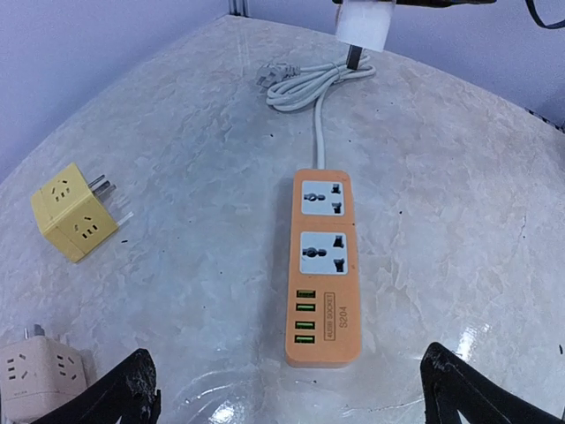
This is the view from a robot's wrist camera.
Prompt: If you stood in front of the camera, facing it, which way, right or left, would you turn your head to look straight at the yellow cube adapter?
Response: right

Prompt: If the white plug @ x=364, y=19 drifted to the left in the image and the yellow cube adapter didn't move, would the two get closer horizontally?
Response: yes

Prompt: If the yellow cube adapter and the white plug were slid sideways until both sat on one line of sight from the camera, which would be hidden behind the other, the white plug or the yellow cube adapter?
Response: the yellow cube adapter

